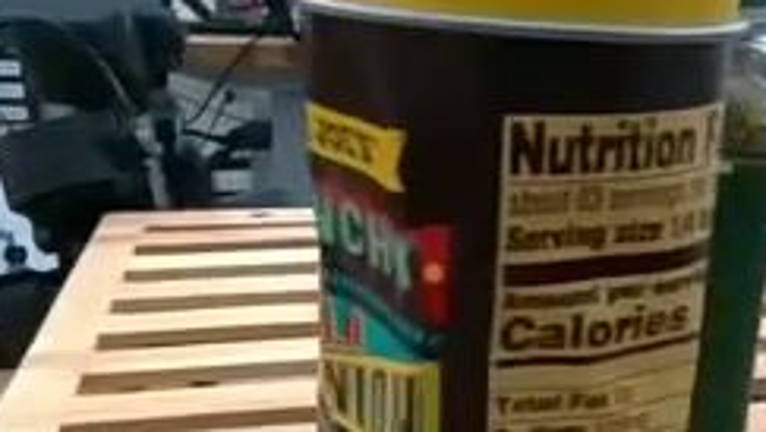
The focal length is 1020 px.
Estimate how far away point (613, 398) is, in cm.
11.0
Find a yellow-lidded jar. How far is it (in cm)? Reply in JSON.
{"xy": [524, 329], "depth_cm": 10.3}
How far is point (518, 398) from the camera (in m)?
0.107
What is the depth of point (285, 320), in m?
0.283
